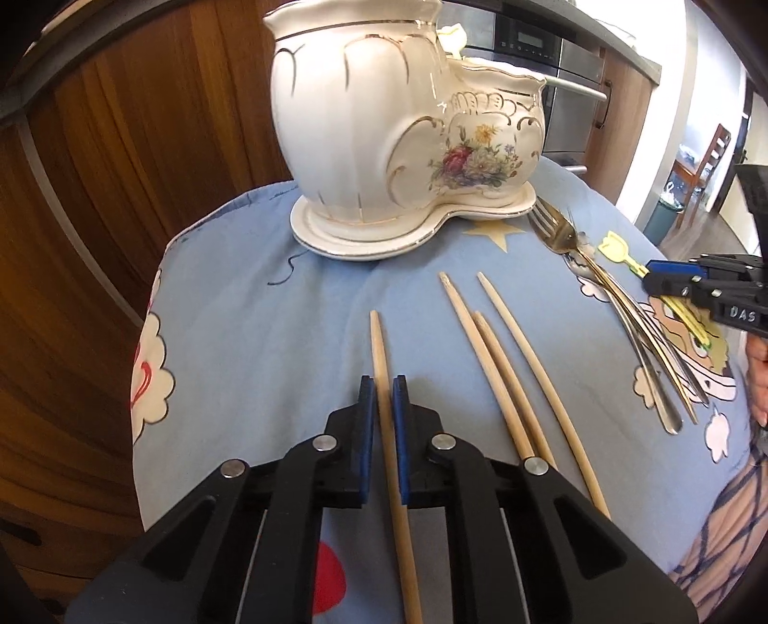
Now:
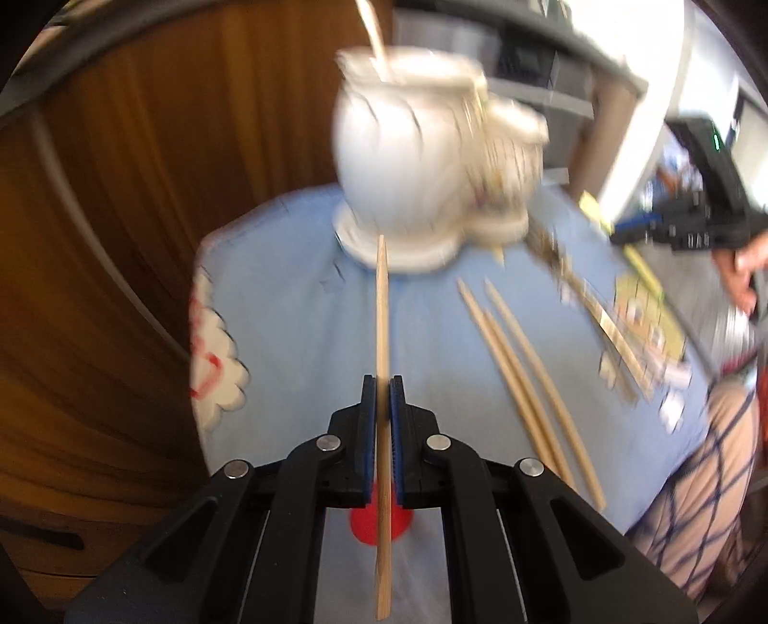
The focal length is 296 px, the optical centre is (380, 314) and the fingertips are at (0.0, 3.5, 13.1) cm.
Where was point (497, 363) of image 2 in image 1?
[484, 370]
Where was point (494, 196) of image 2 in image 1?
[483, 165]
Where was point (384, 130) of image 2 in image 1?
[302, 74]
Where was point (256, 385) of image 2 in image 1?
[178, 395]
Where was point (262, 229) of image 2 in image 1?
[218, 223]
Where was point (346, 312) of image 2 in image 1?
[287, 312]
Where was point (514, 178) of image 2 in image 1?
[509, 143]
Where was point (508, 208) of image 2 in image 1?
[506, 183]
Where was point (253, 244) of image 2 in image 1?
[205, 239]
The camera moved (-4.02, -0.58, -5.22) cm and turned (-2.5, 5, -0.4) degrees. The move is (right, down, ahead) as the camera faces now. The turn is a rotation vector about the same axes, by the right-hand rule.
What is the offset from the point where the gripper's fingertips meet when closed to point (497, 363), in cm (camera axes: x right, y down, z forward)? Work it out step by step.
Same point in image 1: (484, 370)
Lens distortion: too large to triangulate
Estimated depth ≈ 18.6 cm
Right of the camera ≈ 7.9 cm
Down from the camera ≈ 3.3 cm
Offset = (right, down, depth) − fingertips = (7.9, 3.3, 18.6) − (0.0, 3.5, 13.1) = (7.9, -0.2, 5.5) cm
Between the fingers? no
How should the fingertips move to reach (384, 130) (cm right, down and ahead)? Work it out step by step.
Same point in image 1: (302, 74)
Lens distortion: too large to triangulate
Estimated depth ≈ 13.8 cm
Right of the camera ≈ 0.2 cm
Down from the camera ≈ -10.0 cm
Offset = (right, down, depth) − fingertips = (0.2, -10.0, 13.8) − (0.0, 3.5, 13.1) = (0.2, -13.5, 0.7) cm
Between the fingers? no
